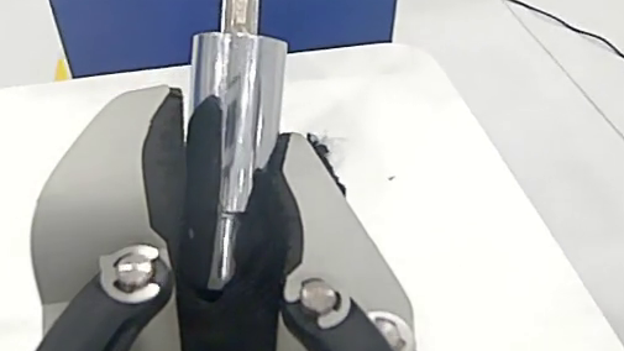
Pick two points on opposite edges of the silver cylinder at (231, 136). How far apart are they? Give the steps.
True size ≈ 4.9 cm
Edges: (218, 287), (241, 34)
Apparent size = √((241 − 218)² + (287 − 34)²) = 254 px
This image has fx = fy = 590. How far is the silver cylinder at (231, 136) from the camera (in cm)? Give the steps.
Depth = focal length × true size / apparent size = 590 × 4.9 / 254 = 11.4 cm
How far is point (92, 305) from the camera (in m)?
0.081
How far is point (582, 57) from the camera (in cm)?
162.7
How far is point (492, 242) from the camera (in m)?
0.450
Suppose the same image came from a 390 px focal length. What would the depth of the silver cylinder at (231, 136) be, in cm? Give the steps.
Depth = focal length × true size / apparent size = 390 × 4.9 / 254 = 7.5 cm
